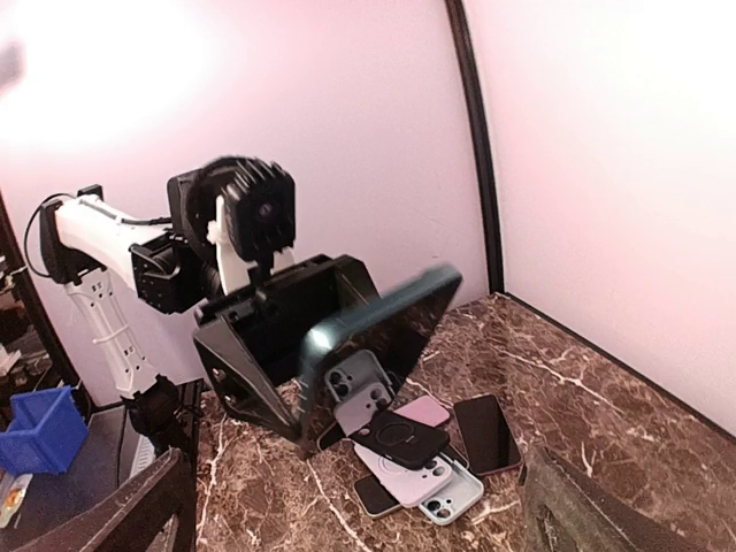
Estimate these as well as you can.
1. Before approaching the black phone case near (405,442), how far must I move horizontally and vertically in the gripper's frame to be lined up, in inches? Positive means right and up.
(2.4, -12.5)
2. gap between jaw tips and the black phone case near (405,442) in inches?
17.0
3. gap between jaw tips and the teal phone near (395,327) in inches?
2.3
